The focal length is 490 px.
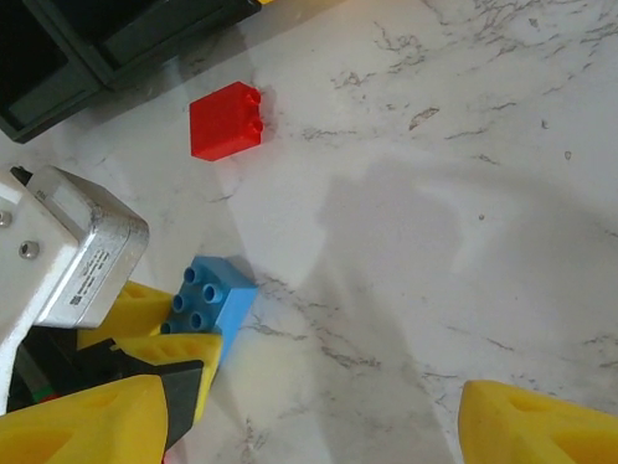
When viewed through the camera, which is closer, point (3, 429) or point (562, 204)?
point (3, 429)

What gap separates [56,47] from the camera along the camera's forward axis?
389mm

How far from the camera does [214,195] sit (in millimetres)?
275

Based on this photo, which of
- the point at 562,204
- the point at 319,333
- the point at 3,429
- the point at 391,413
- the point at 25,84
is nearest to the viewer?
the point at 3,429

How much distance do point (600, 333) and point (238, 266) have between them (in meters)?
0.165

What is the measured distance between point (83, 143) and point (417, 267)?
0.918 ft

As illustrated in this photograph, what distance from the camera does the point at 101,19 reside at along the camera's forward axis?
11.19 inches

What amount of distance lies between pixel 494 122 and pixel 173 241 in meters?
0.190

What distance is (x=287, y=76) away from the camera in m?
0.253

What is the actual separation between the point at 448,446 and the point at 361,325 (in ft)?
0.187

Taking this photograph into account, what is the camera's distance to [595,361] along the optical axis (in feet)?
0.531

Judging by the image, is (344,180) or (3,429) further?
(344,180)

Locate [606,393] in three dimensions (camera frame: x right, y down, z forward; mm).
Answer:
(96, 53, 159)

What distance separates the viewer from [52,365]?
17.4 centimetres

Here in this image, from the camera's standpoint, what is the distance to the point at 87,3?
279 millimetres

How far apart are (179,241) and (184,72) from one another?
107 millimetres

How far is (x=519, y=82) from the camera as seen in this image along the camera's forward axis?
0.606 feet

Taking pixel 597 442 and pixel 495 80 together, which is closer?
pixel 597 442

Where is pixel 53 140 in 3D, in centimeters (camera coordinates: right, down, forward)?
(-20.6, -7.4, 38.9)

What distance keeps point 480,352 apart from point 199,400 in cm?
11.9

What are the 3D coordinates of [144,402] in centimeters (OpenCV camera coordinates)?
(-2.8, 2.9, 8.4)

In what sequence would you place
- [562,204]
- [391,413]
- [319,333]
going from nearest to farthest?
[562,204] < [391,413] < [319,333]

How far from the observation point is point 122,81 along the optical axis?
293 mm
